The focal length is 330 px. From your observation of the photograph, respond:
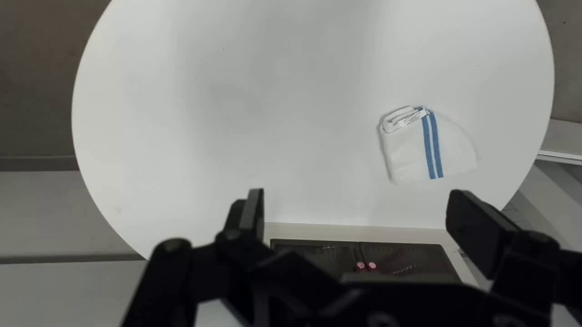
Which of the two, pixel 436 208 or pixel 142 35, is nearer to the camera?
pixel 142 35

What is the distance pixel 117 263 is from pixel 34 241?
0.333m

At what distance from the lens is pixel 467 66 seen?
1.886ft

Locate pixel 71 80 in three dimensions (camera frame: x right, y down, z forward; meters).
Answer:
(-0.900, -0.342, 1.371)

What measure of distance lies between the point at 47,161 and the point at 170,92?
132.2cm

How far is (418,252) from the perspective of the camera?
0.753 meters

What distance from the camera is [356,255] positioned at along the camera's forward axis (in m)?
0.721

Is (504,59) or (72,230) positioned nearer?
(504,59)

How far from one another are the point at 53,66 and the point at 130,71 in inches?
41.53

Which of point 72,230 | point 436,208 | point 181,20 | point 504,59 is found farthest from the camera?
point 72,230

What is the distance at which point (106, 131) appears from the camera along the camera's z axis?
61.7cm

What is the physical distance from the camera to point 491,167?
27.97 inches

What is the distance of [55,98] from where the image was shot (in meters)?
1.410

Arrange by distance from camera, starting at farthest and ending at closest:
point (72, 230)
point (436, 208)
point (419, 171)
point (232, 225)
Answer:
point (72, 230) > point (436, 208) > point (419, 171) > point (232, 225)

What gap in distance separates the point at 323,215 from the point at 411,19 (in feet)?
1.442

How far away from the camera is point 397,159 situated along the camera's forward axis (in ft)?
2.144

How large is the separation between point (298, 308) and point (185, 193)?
667mm

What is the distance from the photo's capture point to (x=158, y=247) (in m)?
0.108

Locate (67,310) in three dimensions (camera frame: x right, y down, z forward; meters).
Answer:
(-0.632, 0.417, 0.948)

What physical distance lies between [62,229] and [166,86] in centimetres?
94.5

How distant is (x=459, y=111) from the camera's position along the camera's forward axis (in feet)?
2.057

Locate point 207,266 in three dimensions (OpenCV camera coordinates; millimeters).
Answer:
(-27, 34, 110)

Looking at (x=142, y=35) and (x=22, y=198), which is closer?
(x=142, y=35)
